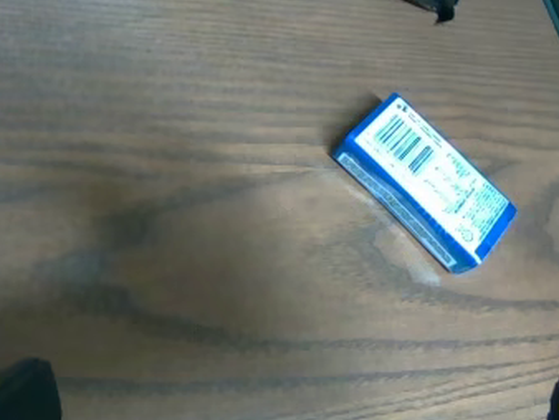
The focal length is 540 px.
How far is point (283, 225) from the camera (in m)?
0.222
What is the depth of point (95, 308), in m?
0.187
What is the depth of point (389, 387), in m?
0.211
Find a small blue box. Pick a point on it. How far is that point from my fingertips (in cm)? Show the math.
Where the fingertips would meet: pixel (294, 389), depth: about 9.5 cm
Small blue box: pixel (440, 197), depth: about 22.4 cm
Ahead = object depth - fingertip depth = 22.4 - 9.5 = 12.9 cm
Right of the fingertips: about 5.9 cm
Down from the fingertips: about -3.4 cm
Straight-line distance = sqrt(ahead^2 + right^2 + down^2) = sqrt(12.9^2 + 5.9^2 + (-3.4)^2) = 14.6 cm
